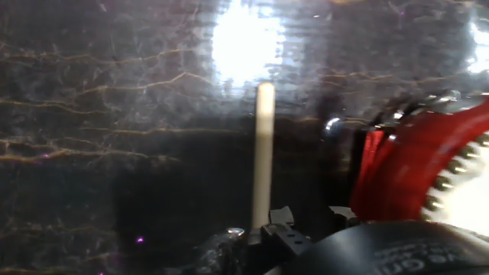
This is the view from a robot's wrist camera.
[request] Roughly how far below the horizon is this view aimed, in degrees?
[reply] 82°
